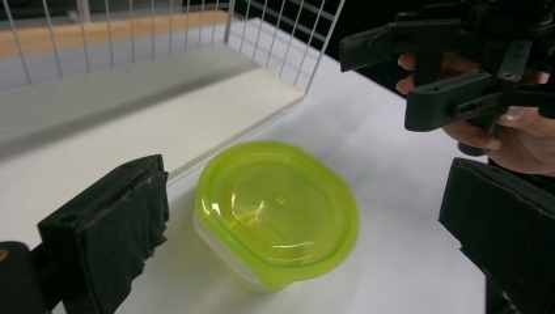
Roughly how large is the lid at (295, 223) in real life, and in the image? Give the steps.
Real size ≈ 10.0 cm
Edges: (223, 151), (336, 264)
Size in the image = √((336 - 223)² + (264 - 151)²) = 160 px
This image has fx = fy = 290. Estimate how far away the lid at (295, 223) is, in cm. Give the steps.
Distance = focal length · real size / size in the image = 290 · 10.0 / 160 = 18.1 cm
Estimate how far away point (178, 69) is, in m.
0.34
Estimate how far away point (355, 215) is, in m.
0.19
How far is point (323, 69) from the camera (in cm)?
50.2
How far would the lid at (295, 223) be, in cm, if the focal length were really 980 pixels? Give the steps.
Distance = focal length · real size / size in the image = 980 · 10.0 / 160 = 61.2 cm
